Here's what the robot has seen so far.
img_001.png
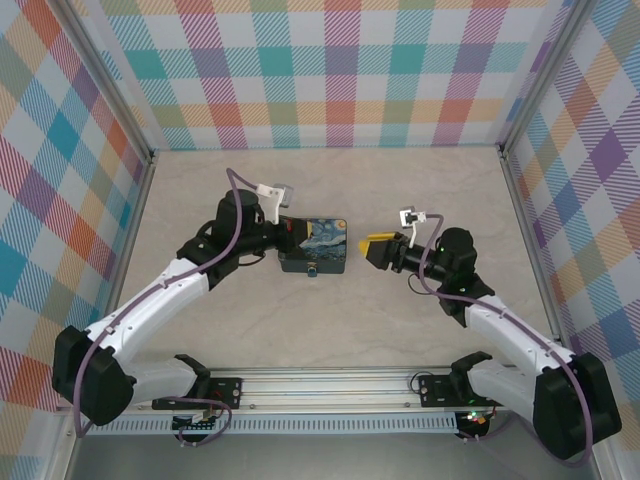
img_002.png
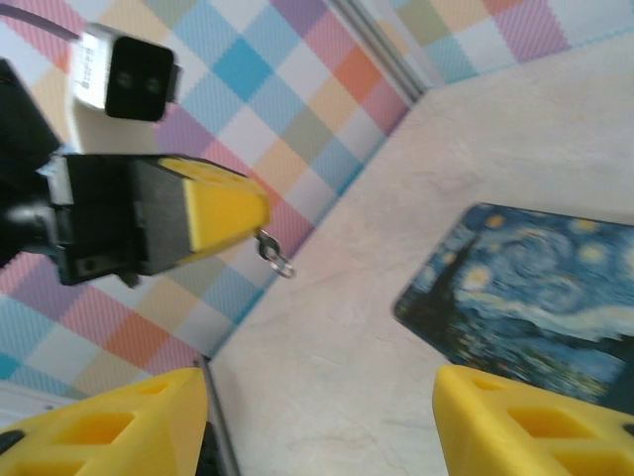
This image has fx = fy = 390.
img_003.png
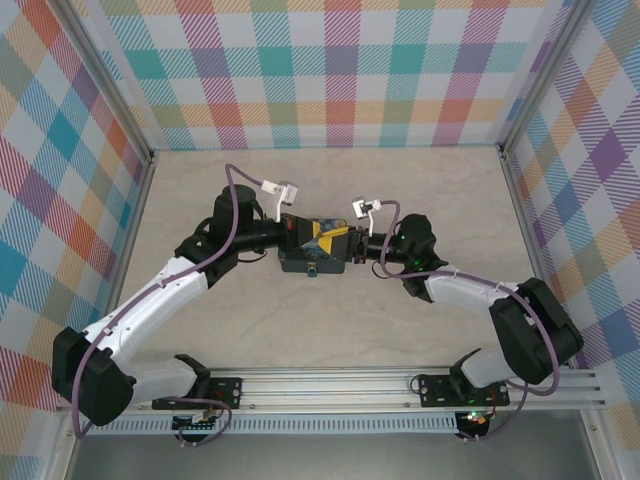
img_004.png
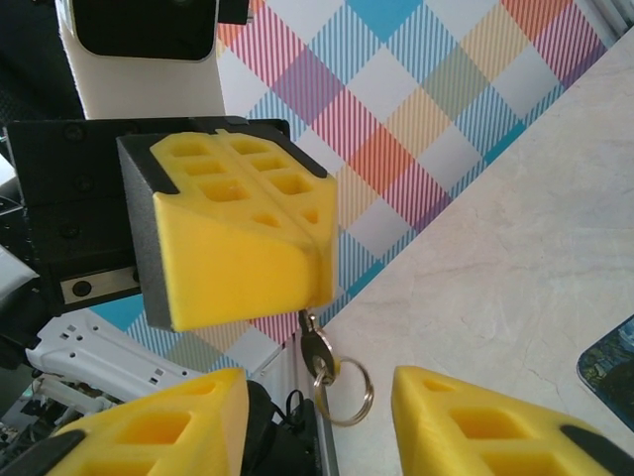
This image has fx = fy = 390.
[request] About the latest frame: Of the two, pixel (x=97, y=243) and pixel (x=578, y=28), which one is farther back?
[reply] Pixel (x=578, y=28)
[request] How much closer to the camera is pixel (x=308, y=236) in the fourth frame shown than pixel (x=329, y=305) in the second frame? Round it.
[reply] 48 centimeters
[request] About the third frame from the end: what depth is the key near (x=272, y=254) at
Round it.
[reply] 20 centimeters
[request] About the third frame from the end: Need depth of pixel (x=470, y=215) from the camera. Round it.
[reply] 34 centimeters
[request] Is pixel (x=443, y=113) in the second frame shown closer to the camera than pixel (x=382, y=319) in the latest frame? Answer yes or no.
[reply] No
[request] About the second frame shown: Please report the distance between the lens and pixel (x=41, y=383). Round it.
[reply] 69 centimeters
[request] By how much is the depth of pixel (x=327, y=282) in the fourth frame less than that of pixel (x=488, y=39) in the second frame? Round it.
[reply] 55 centimeters
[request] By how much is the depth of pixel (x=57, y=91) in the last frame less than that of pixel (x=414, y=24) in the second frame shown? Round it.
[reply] 56 centimeters
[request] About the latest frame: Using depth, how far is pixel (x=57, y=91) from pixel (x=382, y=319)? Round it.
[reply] 49 centimeters
